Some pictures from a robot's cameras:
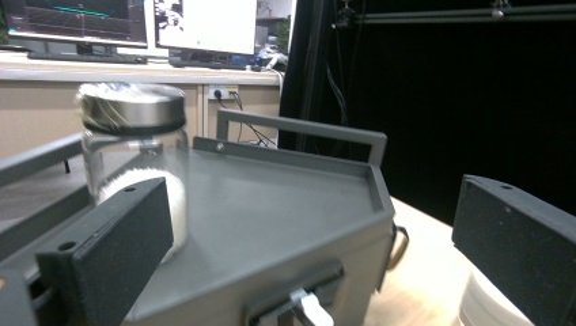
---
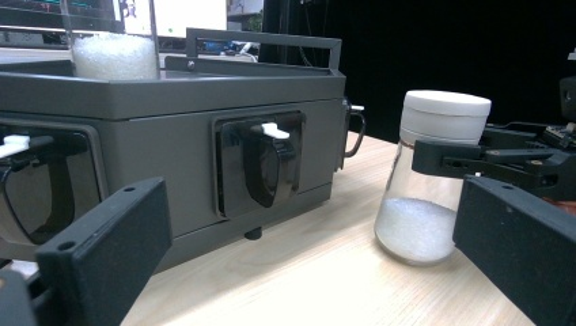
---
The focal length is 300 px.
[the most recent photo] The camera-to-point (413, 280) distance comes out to 0.22 metres.
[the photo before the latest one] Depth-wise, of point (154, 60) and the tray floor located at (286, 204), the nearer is the tray floor located at (286, 204).
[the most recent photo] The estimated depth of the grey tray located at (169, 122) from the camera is 0.17 metres.
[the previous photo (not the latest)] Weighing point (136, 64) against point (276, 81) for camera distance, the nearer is point (136, 64).
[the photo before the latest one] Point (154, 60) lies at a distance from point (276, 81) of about 0.79 metres.
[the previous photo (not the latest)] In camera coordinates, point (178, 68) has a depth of 1.64 metres.
